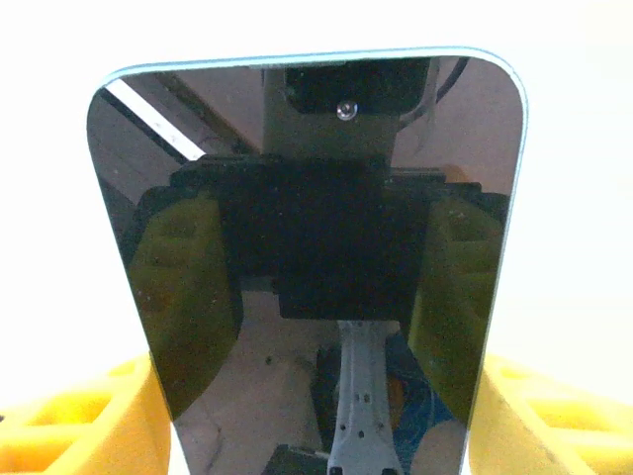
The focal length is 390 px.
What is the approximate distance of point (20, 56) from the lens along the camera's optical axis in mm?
77

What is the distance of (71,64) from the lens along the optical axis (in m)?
0.078

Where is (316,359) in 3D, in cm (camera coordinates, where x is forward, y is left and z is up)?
(9.5, -0.1, -3.0)

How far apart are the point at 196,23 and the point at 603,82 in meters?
0.087

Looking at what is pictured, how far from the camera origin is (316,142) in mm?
75

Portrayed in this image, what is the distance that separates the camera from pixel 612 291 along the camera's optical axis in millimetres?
105

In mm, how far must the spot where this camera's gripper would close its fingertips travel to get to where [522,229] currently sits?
61

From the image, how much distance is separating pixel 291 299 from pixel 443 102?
5.2 cm

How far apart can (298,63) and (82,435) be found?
2.84 inches

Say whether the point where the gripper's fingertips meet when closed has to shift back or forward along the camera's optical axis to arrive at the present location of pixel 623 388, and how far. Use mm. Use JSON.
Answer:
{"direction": "forward", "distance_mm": 26}

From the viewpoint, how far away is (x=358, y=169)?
0.253ft

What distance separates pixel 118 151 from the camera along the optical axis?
7.9 cm

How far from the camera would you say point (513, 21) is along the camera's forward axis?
0.078 meters

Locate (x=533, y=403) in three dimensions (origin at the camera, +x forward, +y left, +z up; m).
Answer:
(0.070, -0.040, -0.030)

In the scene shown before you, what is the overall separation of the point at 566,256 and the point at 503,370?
3.8 centimetres

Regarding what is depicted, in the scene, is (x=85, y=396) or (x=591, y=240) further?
(x=591, y=240)

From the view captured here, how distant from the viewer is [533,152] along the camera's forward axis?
8.9 cm

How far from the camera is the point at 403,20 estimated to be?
77 mm

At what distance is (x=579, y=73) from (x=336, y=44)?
5.3 cm

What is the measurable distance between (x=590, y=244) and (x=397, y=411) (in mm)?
65

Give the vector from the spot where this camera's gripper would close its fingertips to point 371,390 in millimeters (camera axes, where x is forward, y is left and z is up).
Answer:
(3, -13, -5)

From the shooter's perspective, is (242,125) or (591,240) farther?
(591,240)

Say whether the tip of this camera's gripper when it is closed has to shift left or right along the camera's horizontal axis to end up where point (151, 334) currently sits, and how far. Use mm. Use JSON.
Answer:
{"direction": "left", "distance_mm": 41}

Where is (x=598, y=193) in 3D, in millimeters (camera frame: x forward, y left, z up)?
(94, -69, 11)
